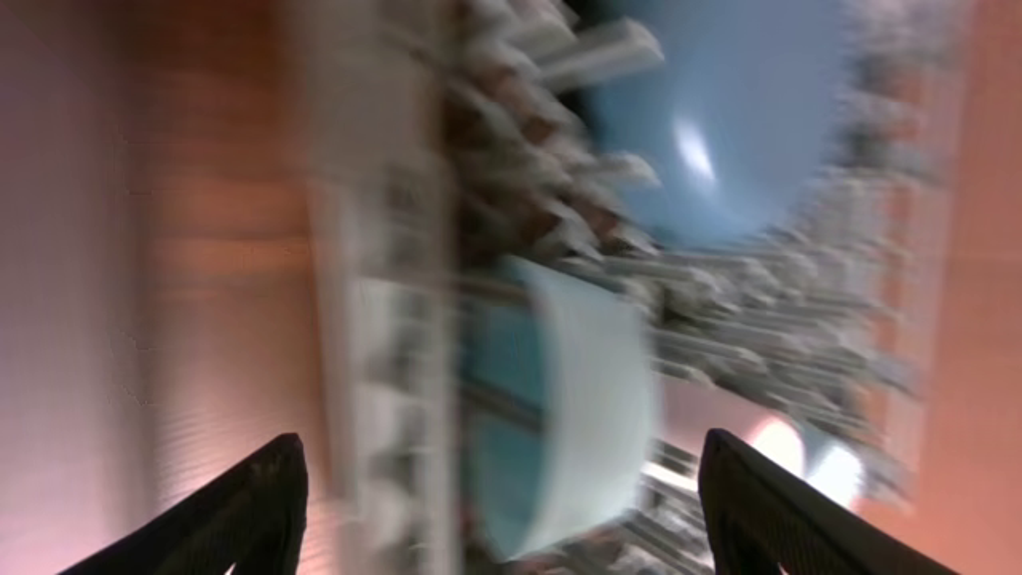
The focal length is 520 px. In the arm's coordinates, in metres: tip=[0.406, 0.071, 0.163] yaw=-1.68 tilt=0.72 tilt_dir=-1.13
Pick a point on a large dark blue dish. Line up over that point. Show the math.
Large dark blue dish: at (725, 114)
Where the gripper would land: (279, 335)
Gap right in the image ~ 0.180 m
Gap up in the image ~ 0.106 m
Image right, in the arm's axes = (cos(yaw), sin(yaw)) = (cos(-1.68), sin(-1.68)) = (-0.109, -0.994)
Image up, in the arm's axes = (-sin(yaw), cos(yaw)) = (0.994, -0.109)
Move = gap right * image right + gap up * image up = 0.180 * (-0.109, -0.994) + 0.106 * (0.994, -0.109) = (0.086, -0.190) m
Target = tip + move = (0.406, 0.071) + (0.086, -0.190) = (0.492, -0.119) m
Length of the move = sqrt(0.086**2 + (-0.190)**2) = 0.209 m
Lined up to begin with (within 0.02 m)? 0.209 >= 0.02, so no
